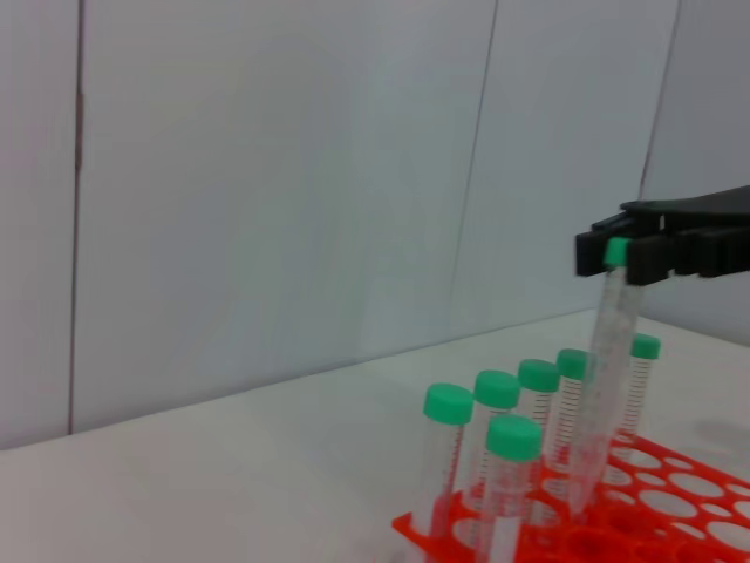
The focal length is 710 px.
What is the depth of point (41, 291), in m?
0.442
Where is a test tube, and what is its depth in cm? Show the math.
Location: (449, 404)
Edge pixels: (427, 535), (451, 385)
Apparent size = sqrt((451 - 427)^2 + (535 - 385)^2) = 152 px
Real size ≈ 6.6 cm
Depth = focal length * real size / apparent size = 710 * 6.6 / 152 = 30.8 cm
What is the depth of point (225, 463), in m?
0.457
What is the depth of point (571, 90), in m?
0.776
